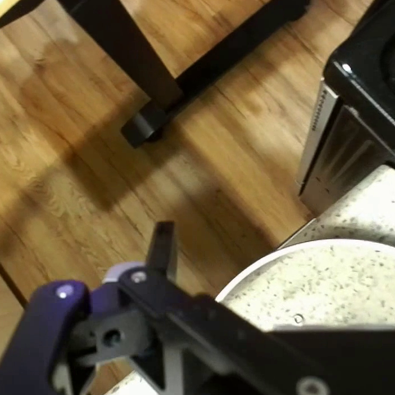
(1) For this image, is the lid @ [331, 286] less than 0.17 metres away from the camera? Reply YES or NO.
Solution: NO.
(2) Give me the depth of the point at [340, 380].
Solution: 0.08 metres.
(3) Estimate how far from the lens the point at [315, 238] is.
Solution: 0.35 metres.
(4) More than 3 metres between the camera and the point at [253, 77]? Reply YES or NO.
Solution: NO.
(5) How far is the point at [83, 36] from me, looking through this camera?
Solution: 1.36 metres.
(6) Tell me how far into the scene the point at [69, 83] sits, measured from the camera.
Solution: 1.36 metres.
